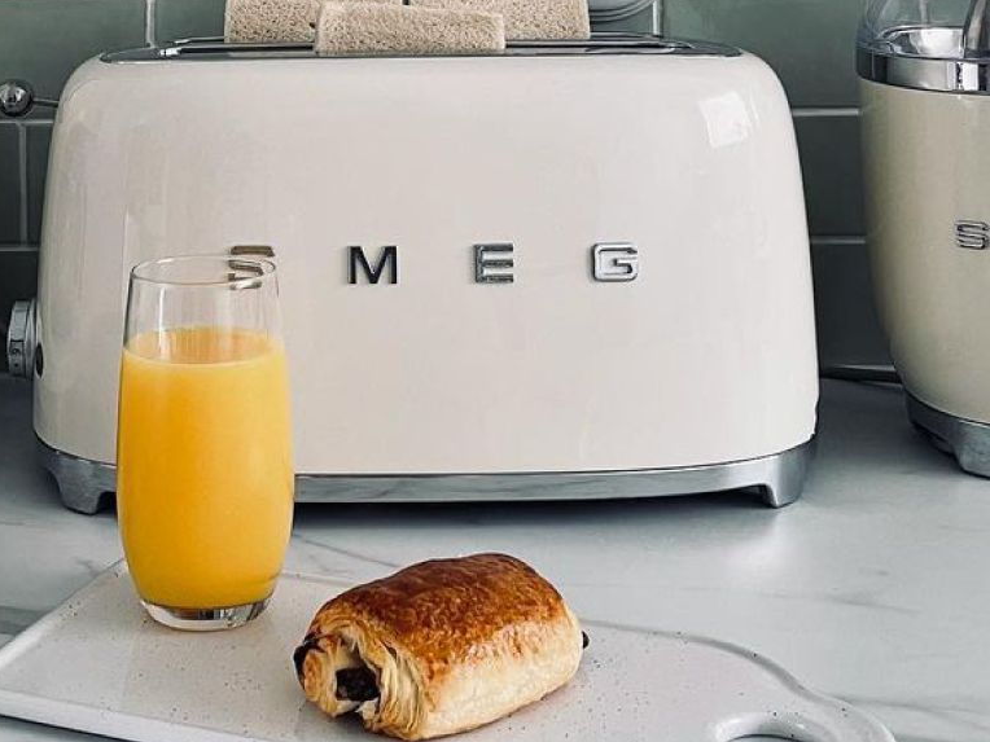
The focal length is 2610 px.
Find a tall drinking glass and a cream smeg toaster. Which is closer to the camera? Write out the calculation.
Tall drinking glass: at (204, 438), depth ≈ 106.1 cm
Cream smeg toaster: at (455, 260), depth ≈ 118.2 cm
Depths: 106.1 < 118.2
Closer to the camera: tall drinking glass
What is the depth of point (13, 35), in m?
1.454
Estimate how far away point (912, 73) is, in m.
1.248
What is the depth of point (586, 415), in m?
1.186
